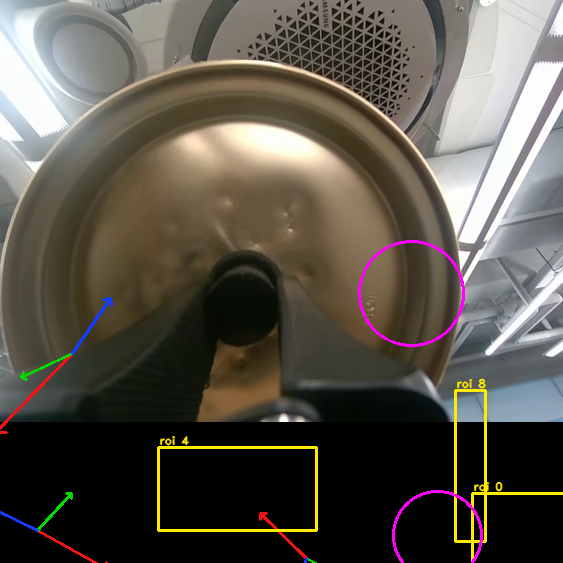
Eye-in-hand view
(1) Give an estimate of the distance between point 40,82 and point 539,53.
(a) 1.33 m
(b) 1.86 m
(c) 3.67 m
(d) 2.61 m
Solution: b
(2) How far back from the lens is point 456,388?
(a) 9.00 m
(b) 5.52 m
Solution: b
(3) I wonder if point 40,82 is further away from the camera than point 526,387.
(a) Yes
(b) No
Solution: b
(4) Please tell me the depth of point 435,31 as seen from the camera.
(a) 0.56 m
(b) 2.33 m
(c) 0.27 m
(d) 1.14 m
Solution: d
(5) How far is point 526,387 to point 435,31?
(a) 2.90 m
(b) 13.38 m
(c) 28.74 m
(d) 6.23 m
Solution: d
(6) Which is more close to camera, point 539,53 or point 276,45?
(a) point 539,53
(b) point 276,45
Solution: b
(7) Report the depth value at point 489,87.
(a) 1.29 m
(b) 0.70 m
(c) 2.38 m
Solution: a
